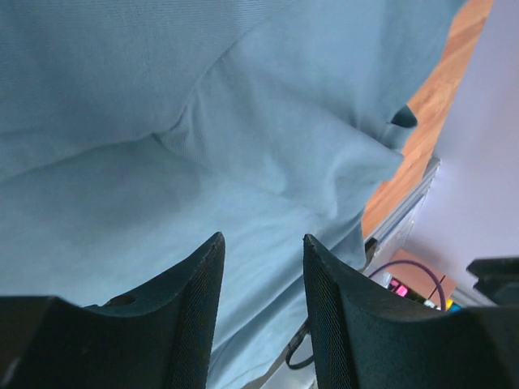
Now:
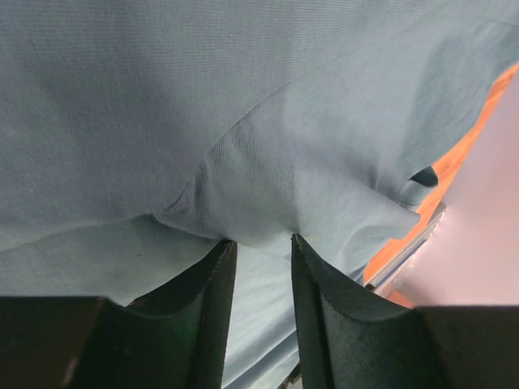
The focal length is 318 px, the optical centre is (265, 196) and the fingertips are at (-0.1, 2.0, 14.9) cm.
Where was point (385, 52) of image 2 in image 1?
out of view
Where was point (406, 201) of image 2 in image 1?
[390, 145]
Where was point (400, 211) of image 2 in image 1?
[382, 149]
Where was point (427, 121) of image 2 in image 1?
[396, 61]
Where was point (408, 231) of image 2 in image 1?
[395, 171]
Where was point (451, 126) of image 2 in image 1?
[418, 65]
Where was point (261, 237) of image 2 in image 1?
[254, 170]
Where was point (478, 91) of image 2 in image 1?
[439, 29]
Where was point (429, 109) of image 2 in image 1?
[395, 49]
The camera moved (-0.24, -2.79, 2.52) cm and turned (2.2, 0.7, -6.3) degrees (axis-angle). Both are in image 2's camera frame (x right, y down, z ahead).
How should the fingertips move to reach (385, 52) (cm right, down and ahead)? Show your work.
In image 1: out of view, so can't triangulate
Depth by eye ≈ 13.0 cm
Right of the camera = (x − centre x) × depth ÷ focal length = (385 − 265) × 13.0 ÷ 318 = 4.9 cm
Down from the camera = (y − centre y) × depth ÷ focal length = (52 − 196) × 13.0 ÷ 318 = -5.9 cm
Offset = (right, down, depth) − fingertips = (4.9, -5.9, 13.0) − (-0.1, 2.0, 14.9) = (5.0, -7.9, -1.9) cm
Between the fingers? no
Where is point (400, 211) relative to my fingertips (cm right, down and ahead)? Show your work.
In image 1: (382, 149)
Lens distortion: small
Without the rotation = (382, 149) rotated by (-2.2, -0.7, 6.3) degrees = (381, 174)
Parallax in y = 174 − 211 = -37 px
Pixels from centre = 174 − 196 = -22 px
Depth = (focal length × move down − pixels from centre × move ahead) ÷ parallax = (318 × (-2.79) − (-22) × 2.52) ÷ (-37) = (-887.22 − (-55.44)) ÷ (-37) = -831.78 ÷ (-37) = 22.5 cm
Right of the camera = (x − centre x) × depth ÷ focal length = (400 − 265) × 22.5 ÷ 318 = 9.6 cm
Down from the camera = (y − centre y) × depth ÷ focal length = (211 − 196) × 22.5 ÷ 318 = 1.1 cm
Offset = (right, down, depth) − fingertips = (9.6, 1.1, 22.5) − (-0.1, 2.0, 14.9) = (9.7, -0.9, 7.6) cm
Between the fingers? no
